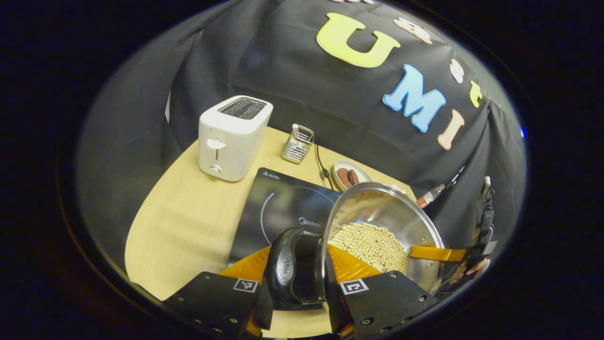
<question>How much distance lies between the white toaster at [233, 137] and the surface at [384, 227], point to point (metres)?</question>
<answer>0.346 metres</answer>
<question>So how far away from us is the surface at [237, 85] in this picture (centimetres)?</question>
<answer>49.6 centimetres</answer>
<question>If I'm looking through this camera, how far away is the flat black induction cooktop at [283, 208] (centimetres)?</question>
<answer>30.6 centimetres</answer>
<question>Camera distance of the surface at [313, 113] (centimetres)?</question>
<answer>60.6 centimetres</answer>
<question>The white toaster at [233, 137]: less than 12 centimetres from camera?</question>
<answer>no</answer>
